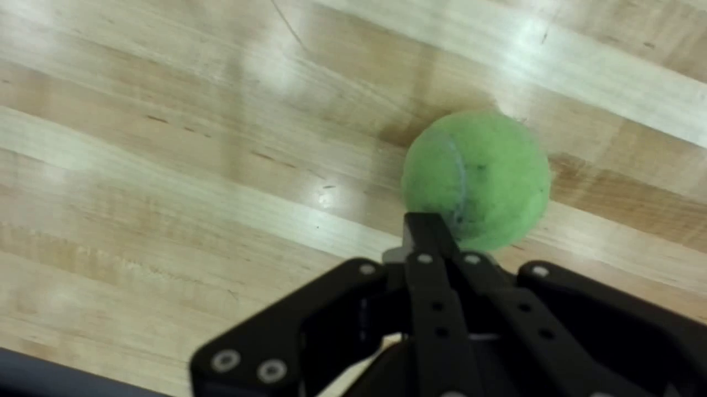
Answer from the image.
point (101, 284) rearward offset from the fuzzy yellow-green tennis ball near (485, 171) - 0.117 metres
